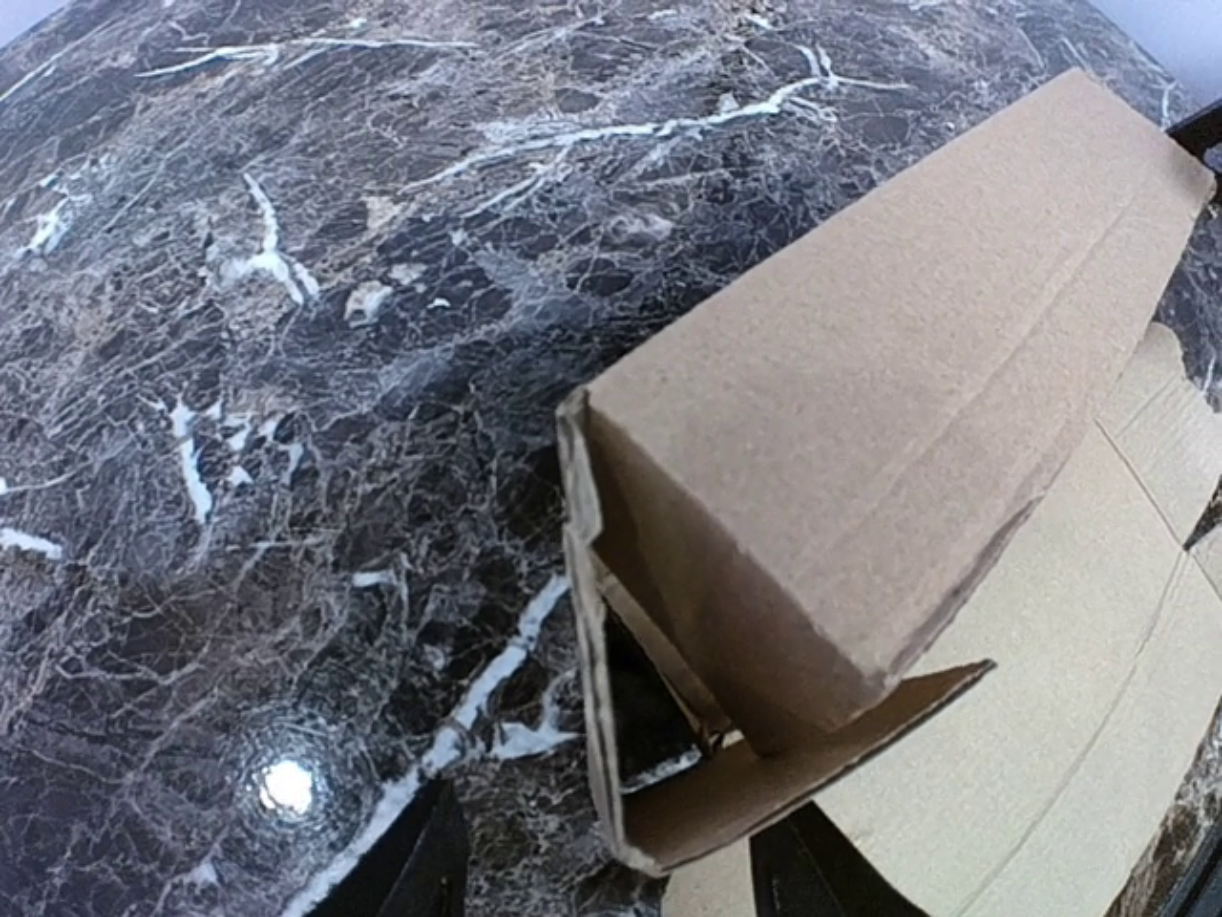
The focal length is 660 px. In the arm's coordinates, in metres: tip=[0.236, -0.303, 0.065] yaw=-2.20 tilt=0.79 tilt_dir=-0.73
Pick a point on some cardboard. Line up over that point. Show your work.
Cardboard: pixel (804, 472)
Going straight down, the gripper lands at: (587, 774)
Error right in the picture ≈ 0.023 m
Error up in the picture ≈ 0.044 m
Picture right, in the arm's axes = (cos(yaw), sin(yaw)) = (cos(-2.20), sin(-2.20)) = (-0.589, -0.808)
Picture up, in the arm's axes = (-sin(yaw), cos(yaw)) = (0.808, -0.589)
Move = error right × picture right + error up × picture up = 0.023 × (-0.589, -0.808) + 0.044 × (0.808, -0.589) = (0.022, -0.044) m
Target = tip + move = (0.236, -0.303) + (0.022, -0.044) = (0.258, -0.347) m
Length of the move = √(0.022² + (-0.044)²) = 0.049 m
Already lined up (within 0.02 m)? 0.049 ≥ 0.02, so no
